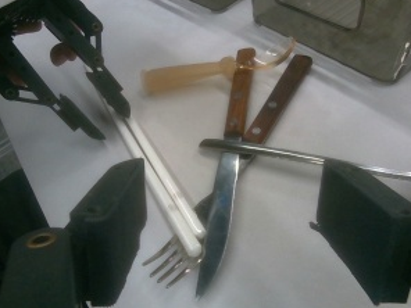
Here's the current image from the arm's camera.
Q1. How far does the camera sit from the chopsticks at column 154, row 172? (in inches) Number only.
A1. 8.4

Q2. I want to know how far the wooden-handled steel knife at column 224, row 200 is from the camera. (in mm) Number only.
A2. 182

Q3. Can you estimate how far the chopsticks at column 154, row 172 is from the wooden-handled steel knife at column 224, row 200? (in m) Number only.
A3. 0.058

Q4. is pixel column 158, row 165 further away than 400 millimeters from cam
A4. no

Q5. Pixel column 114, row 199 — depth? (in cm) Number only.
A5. 7.5

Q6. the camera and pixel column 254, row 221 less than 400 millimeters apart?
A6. yes

